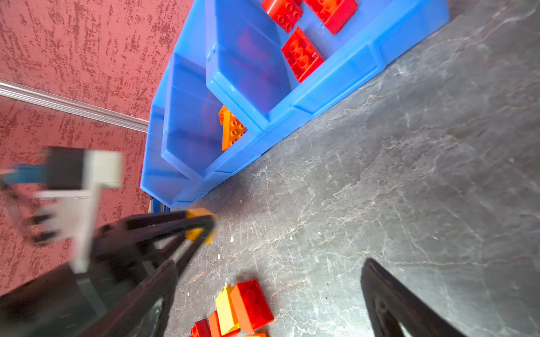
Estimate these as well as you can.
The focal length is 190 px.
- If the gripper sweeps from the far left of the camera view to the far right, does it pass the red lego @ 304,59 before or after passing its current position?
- after
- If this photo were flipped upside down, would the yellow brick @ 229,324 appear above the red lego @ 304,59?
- yes
